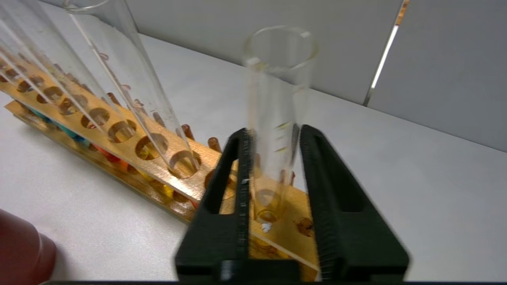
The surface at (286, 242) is nine centimetres above the tabletop.
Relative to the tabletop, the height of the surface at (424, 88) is five centimetres.
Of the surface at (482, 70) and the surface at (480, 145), the surface at (480, 145) is lower.
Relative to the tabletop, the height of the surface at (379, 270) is fifteen centimetres.
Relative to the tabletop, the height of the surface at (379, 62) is six centimetres.
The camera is twenty-two centimetres above the tabletop.
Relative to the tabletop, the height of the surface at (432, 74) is six centimetres.
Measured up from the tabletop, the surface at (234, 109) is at zero centimetres.
